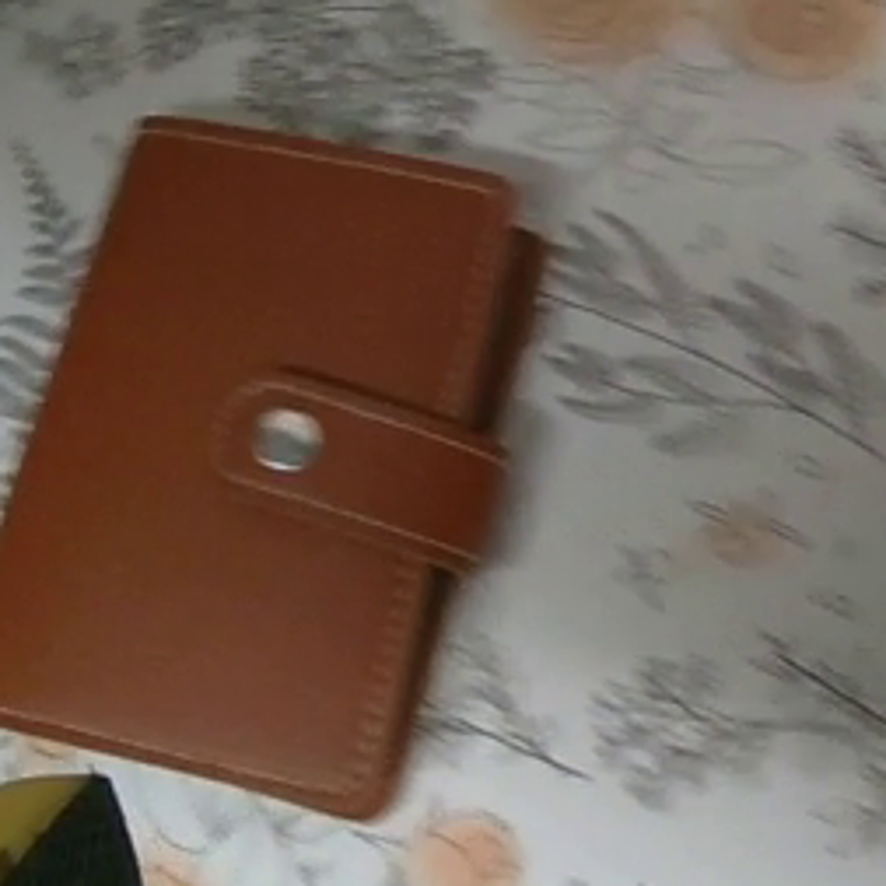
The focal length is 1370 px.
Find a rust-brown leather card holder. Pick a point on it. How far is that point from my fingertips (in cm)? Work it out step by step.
Where the fingertips would meet: pixel (637, 834), depth ≈ 9.3 cm
Rust-brown leather card holder: pixel (253, 499), depth ≈ 21.4 cm
Forward = object depth − fingertip depth = 21.4 − 9.3 = 12.1 cm
Right of the fingertips ≈ -5.8 cm
Down from the fingertips ≈ -0.7 cm
Straight-line distance = √(forward² + right² + down²) = √(12.1² + (-5.8)² + (-0.7)²) = 13.4 cm
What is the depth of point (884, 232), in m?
0.24
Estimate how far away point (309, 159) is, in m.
0.23
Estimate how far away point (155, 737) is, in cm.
21.0
